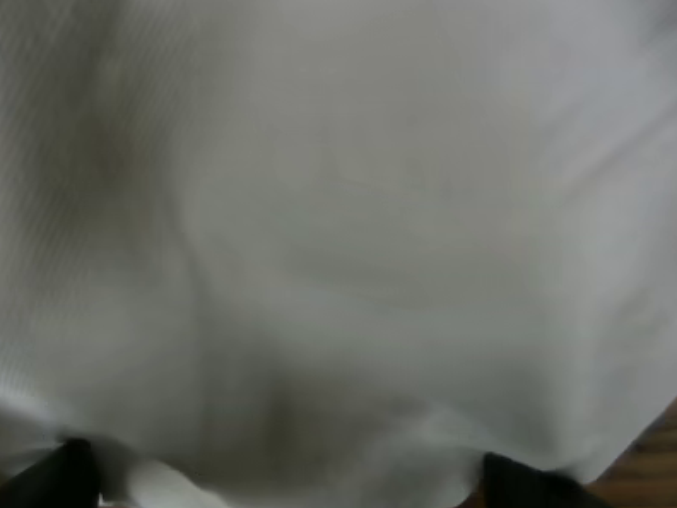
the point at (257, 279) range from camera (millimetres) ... 69
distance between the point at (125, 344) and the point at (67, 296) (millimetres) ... 10
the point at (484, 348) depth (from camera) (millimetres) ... 74
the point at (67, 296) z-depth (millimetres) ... 67
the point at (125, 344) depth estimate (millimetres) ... 72
